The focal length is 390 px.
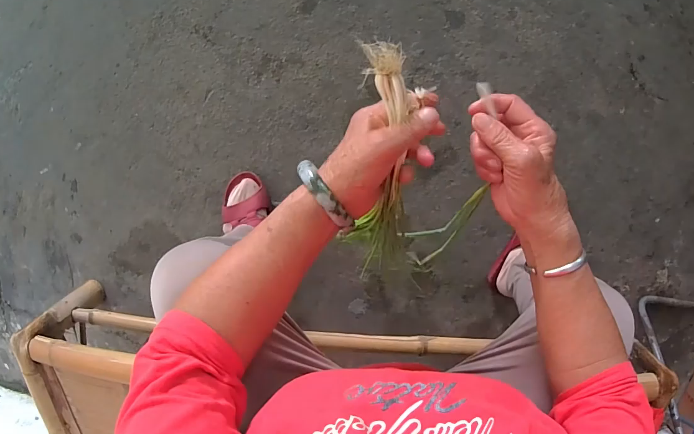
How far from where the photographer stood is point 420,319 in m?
0.832

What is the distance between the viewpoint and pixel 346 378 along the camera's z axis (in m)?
0.281

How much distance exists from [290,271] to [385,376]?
0.115 metres

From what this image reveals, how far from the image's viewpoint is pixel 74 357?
59.0cm

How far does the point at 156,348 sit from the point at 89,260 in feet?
2.488

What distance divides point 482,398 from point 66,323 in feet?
2.880

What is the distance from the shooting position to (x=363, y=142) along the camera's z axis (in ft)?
0.965

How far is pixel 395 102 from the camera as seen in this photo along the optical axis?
304 mm

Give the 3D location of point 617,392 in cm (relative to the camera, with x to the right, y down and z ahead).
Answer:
(24.7, 15.1, 25.9)

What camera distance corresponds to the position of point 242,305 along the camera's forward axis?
29.8cm

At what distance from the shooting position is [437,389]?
0.875 feet

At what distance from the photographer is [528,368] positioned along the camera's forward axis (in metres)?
0.380

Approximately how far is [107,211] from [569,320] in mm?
931

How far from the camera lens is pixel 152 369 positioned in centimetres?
26.2

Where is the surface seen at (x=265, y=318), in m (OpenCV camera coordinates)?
(-0.070, 0.084, 0.313)

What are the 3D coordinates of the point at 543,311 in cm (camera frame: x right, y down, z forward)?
(18.7, 8.5, 32.3)

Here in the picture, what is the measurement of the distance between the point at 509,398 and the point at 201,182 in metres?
0.706

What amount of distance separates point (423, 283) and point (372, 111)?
560mm
